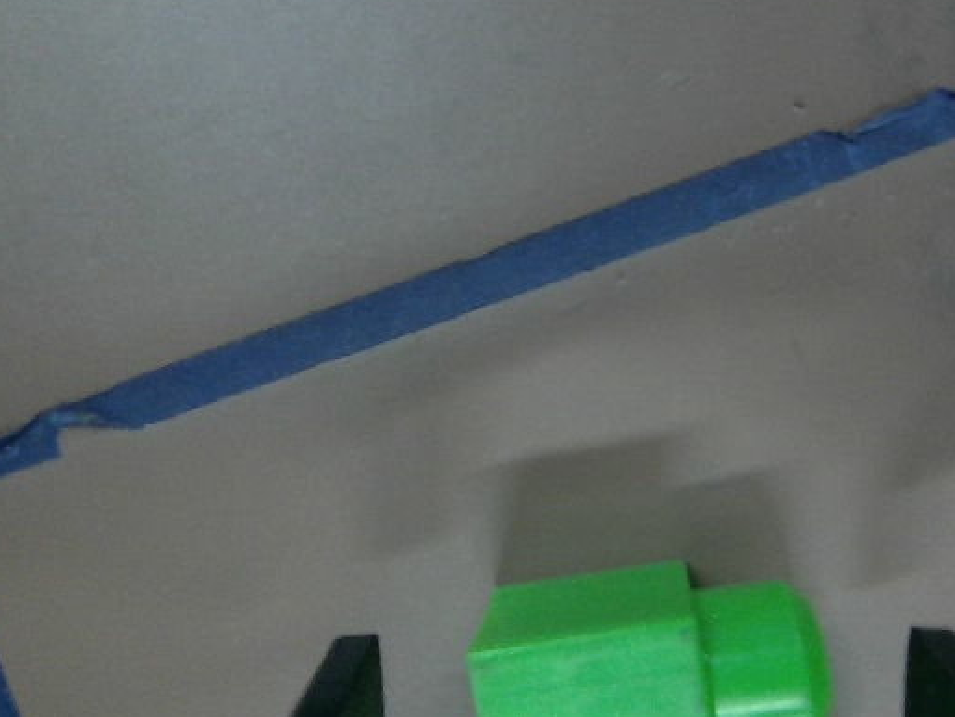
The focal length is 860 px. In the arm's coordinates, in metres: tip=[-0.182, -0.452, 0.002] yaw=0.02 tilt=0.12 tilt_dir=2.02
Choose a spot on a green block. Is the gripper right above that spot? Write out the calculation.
Green block: at (622, 677)
Going straight down, the gripper lands at: (638, 652)
Error right in the image ≈ -0.003 m
Error up in the image ≈ 0.004 m
Image right, in the arm's axes = (cos(yaw), sin(yaw)) = (cos(0.02), sin(0.02)) = (1.000, 0.020)
Image up, in the arm's axes = (-sin(yaw), cos(yaw)) = (-0.020, 1.000)
Move = error right * image right + error up * image up = -0.003 * (1.000, 0.020) + 0.004 * (-0.020, 1.000) = (-0.003, 0.004) m
Goal = tip + move = (-0.182, -0.452) + (-0.003, 0.004) = (-0.185, -0.448) m
Distance to move = sqrt((-0.003)^2 + 0.004^2) = 0.005 m
Lined up (within 0.02 m)? 0.005 < 0.02, so yes
